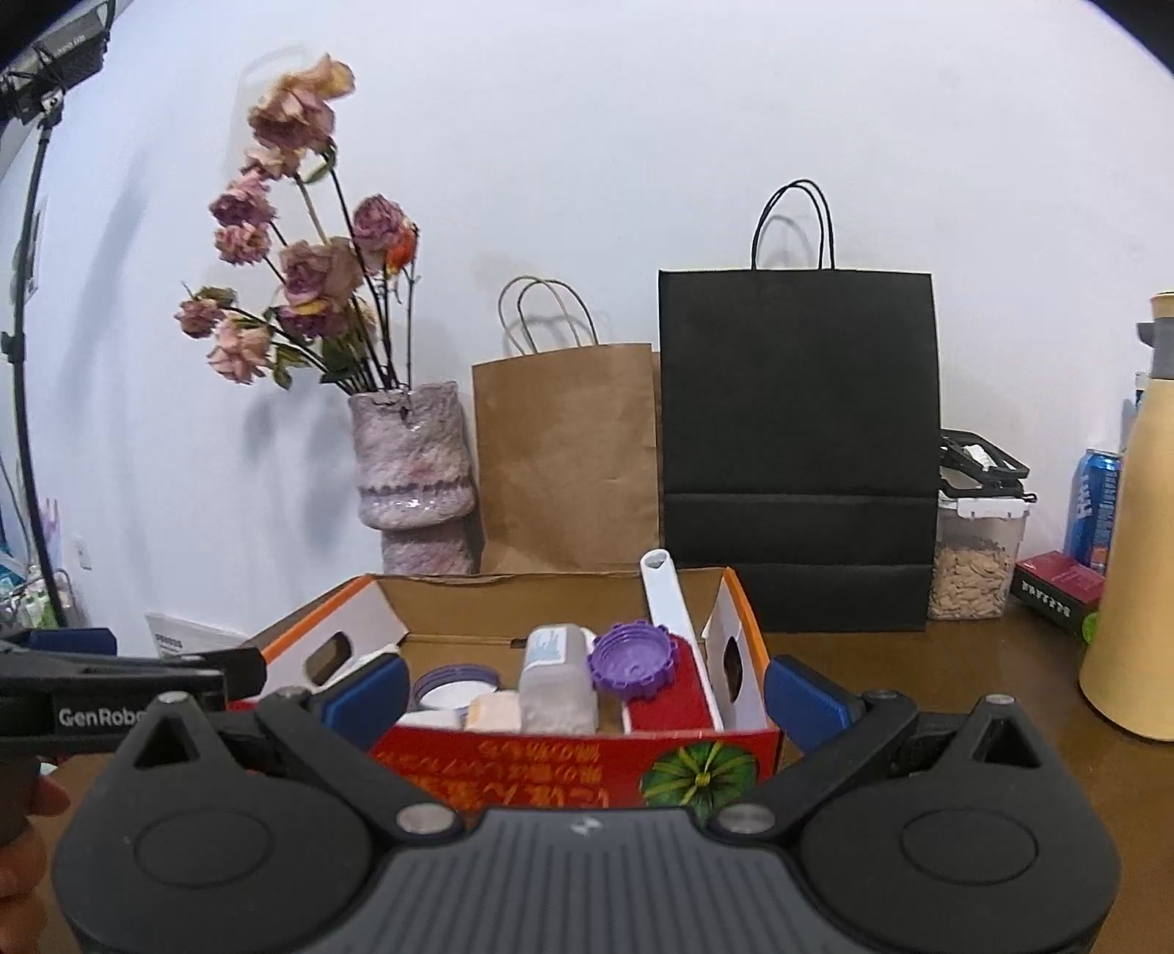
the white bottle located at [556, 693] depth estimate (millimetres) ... 298
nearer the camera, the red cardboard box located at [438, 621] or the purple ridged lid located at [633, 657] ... purple ridged lid
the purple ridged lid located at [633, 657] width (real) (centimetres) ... 5.1
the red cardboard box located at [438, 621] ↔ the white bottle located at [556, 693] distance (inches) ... 9.1
